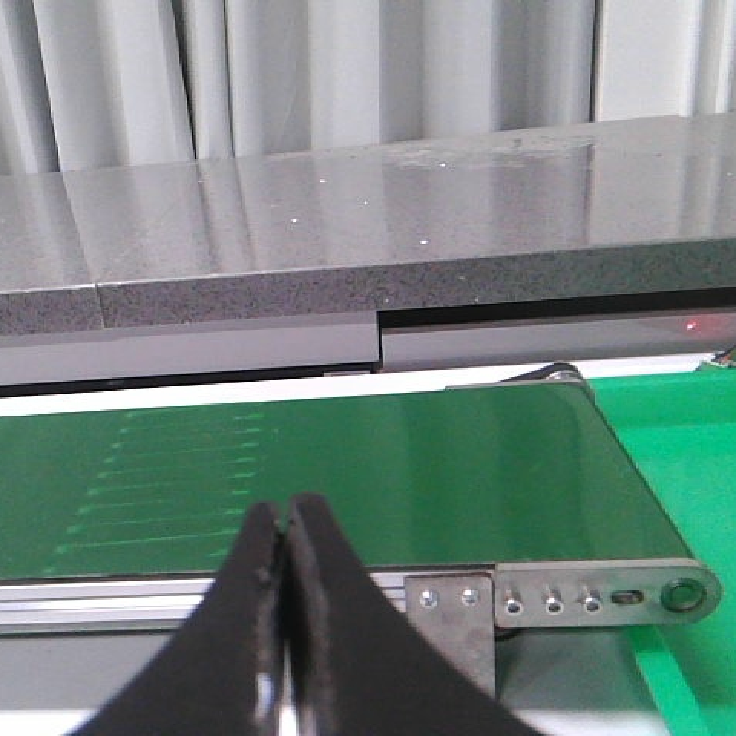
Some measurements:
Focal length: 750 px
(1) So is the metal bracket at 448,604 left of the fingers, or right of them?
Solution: Right.
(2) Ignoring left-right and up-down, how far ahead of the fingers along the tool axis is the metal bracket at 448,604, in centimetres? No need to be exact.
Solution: 15 centimetres.
